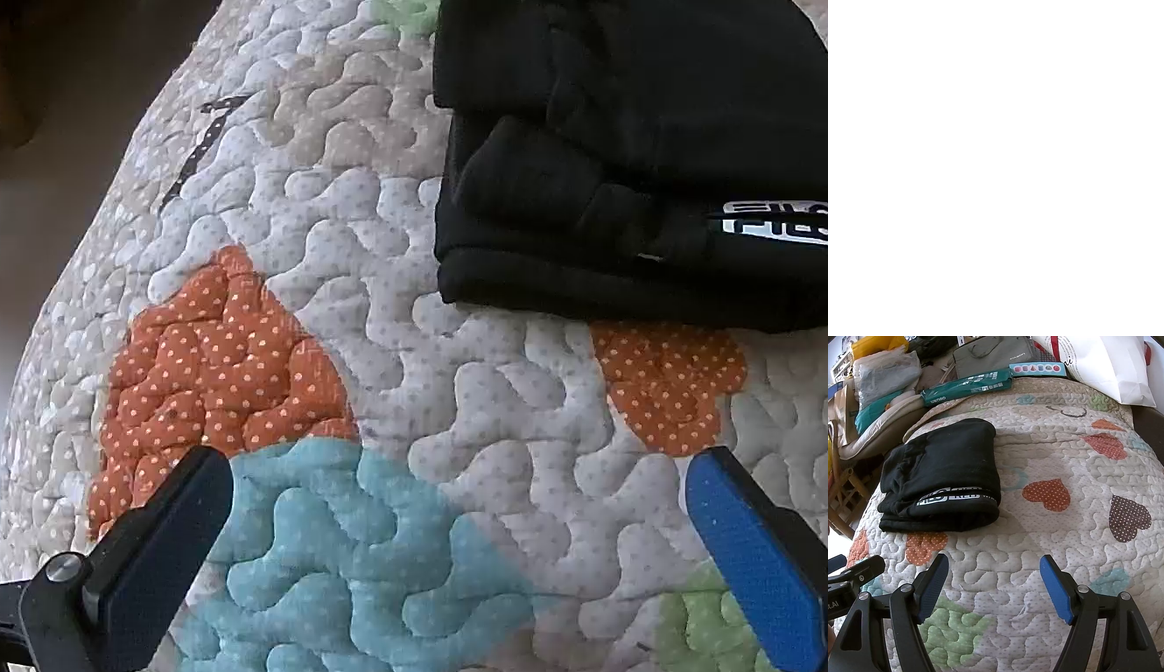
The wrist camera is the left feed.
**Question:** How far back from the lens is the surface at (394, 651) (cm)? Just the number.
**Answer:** 12.1

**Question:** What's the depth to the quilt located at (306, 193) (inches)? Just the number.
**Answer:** 7.0

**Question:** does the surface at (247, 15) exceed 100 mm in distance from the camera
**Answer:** yes

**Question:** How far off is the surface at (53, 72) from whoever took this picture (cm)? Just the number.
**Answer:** 69.2

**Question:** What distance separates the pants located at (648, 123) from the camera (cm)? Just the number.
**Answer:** 13.6

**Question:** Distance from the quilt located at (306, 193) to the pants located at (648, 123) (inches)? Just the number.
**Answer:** 4.4

